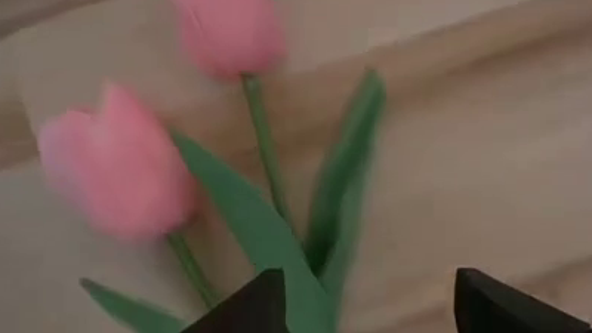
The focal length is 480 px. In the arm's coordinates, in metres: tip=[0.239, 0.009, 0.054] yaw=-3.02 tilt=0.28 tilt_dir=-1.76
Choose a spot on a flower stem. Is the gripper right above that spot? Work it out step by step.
Flower stem: at (249, 80)
Where the gripper would land: (346, 245)
Error right in the image ~ -0.032 m
Error up in the image ~ 0.056 m
Image right, in the arm's axes = (cos(yaw), sin(yaw)) = (cos(-3.02), sin(-3.02)) = (-0.993, -0.121)
Image up, in the arm's axes = (-sin(yaw), cos(yaw)) = (0.121, -0.993)
Move = error right * image right + error up * image up = -0.032 * (-0.993, -0.121) + 0.056 * (0.121, -0.993) = (0.039, -0.052) m
New position = tip + move = (0.239, 0.009) + (0.039, -0.052) = (0.278, -0.043) m
Length of the move = sqrt(0.039**2 + (-0.052)**2) = 0.065 m
Lined up (within 0.02 m)? 0.065 >= 0.02, so no
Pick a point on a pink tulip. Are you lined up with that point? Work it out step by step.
Pink tulip: at (111, 162)
Where the gripper would land: (346, 245)
Error right in the image ~ -0.071 m
Error up in the image ~ 0.029 m
Image right, in the arm's axes = (cos(yaw), sin(yaw)) = (cos(-3.02), sin(-3.02)) = (-0.993, -0.121)
Image up, in the arm's axes = (-sin(yaw), cos(yaw)) = (0.121, -0.993)
Move = error right * image right + error up * image up = -0.071 * (-0.993, -0.121) + 0.029 * (0.121, -0.993) = (0.074, -0.020) m
New position = tip + move = (0.239, 0.009) + (0.074, -0.020) = (0.313, -0.011) m
Length of the move = sqrt(0.074**2 + (-0.020)**2) = 0.077 m
Lined up (within 0.02 m)? 0.077 >= 0.02, so no
